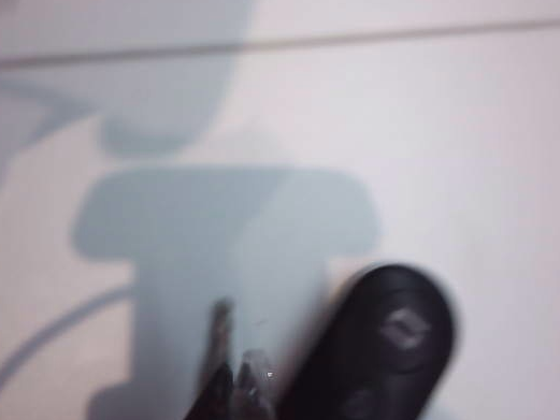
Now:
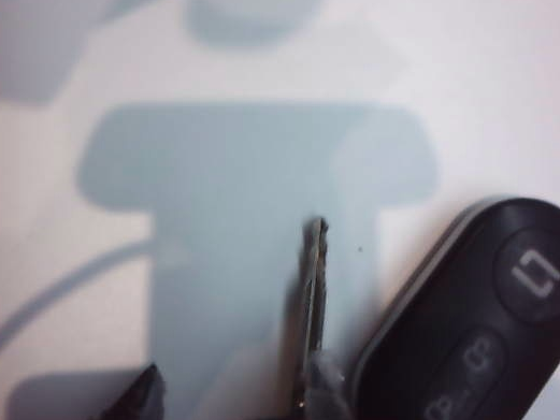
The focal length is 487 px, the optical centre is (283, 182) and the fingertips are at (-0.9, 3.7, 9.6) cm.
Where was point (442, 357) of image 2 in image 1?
[328, 411]
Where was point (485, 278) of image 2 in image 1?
[362, 337]
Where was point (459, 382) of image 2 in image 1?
out of view
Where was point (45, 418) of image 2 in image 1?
out of view
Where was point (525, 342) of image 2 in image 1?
[397, 389]
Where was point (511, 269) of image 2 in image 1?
[382, 327]
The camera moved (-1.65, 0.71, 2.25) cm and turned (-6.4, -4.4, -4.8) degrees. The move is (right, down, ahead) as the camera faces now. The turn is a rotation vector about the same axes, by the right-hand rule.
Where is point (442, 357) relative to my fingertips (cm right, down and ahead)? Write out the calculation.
In image 1: (328, 411)
Lens distortion: small
Without the rotation = (328, 411) rotated by (6.4, 4.4, 4.8) degrees = (347, 354)
Disparity in x = 347 − 442 = -95 px
Pixels from centre = 347 − 283 = 64 px
Depth = (focal length × move right − pixels from centre × move ahead) ÷ disparity = (487 × (-1.65) − 64 × 2.25) ÷ (-95) = (-803.55 − 144) ÷ (-95) = -947.55 ÷ (-95) = 10.0 cm
Right of the camera = (x − centre x) × depth ÷ focal length = (442 − 283) × 10.0 ÷ 487 = 3.3 cm
Down from the camera = (y − centre y) × depth ÷ focal length = (357 − 182) × 10.0 ÷ 487 = 3.6 cm
Offset = (right, down, depth) − fingertips = (3.3, 3.6, 10.0) − (-0.9, 3.7, 9.6) = (4.2, -0.1, 0.4) cm
Between the fingers? maybe
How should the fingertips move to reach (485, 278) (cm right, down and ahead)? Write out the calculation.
In image 1: (362, 337)
Lens distortion: small
Without the rotation = (362, 337) rotated by (6.4, 4.4, 4.8) degrees = (387, 288)
Disparity in x = 387 − 485 = -98 px
Pixels from centre = 387 − 283 = 104 px
Depth = (focal length × move right − pixels from centre × move ahead) ÷ disparity = (487 × (-1.65) − 104 × 2.25) ÷ (-98) = (-803.55 − 234) ÷ (-98) = -1037.55 ÷ (-98) = 10.6 cm
Right of the camera = (x − centre x) × depth ÷ focal length = (485 − 283) × 10.6 ÷ 487 = 4.4 cm
Down from the camera = (y − centre y) × depth ÷ focal length = (278 − 182) × 10.6 ÷ 487 = 2.1 cm
Offset = (right, down, depth) − fingertips = (4.4, 2.1, 10.6) − (-0.9, 3.7, 9.6) = (5.3, -1.6, 1.0) cm
Between the fingers? no
